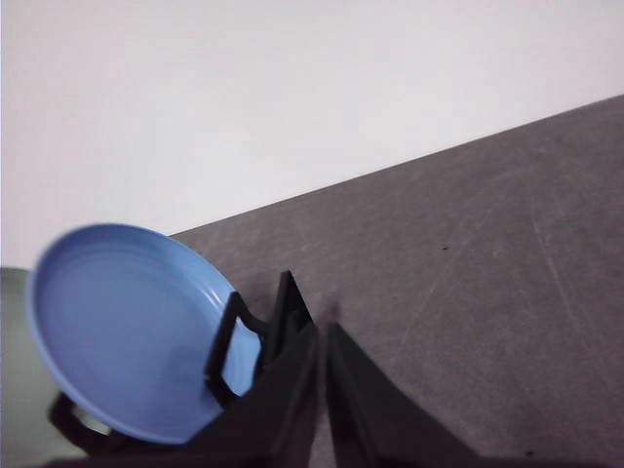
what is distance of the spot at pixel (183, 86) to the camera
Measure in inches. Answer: Roughly 26.9 inches.
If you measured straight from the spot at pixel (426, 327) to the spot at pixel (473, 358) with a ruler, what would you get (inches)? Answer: About 2.1 inches, straight-line.
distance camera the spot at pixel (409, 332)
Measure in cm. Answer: Estimated at 38.9 centimetres.
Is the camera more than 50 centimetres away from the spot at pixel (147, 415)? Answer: Nope
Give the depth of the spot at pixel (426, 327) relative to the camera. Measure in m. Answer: It's about 0.388 metres away.
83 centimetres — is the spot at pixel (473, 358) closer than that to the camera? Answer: Yep
